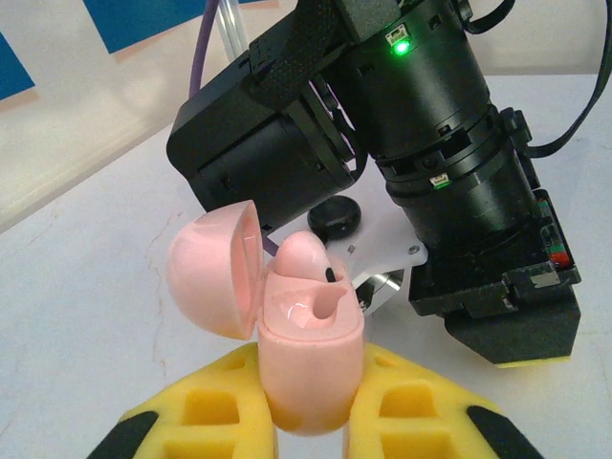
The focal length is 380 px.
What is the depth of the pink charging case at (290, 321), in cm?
7.4
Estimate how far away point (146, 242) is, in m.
0.392
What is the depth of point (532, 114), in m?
0.439
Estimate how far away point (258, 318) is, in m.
0.072
